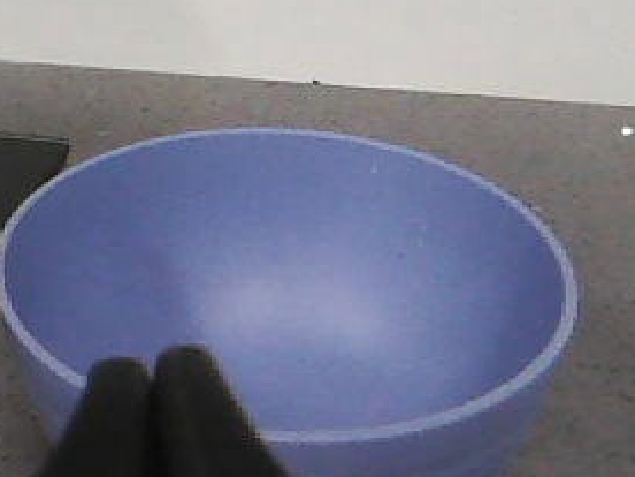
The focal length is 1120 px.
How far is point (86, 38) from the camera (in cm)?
62.4
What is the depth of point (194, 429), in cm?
9.4
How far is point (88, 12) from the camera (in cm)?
61.7
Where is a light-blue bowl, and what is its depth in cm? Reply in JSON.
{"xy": [288, 319], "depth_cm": 35.7}
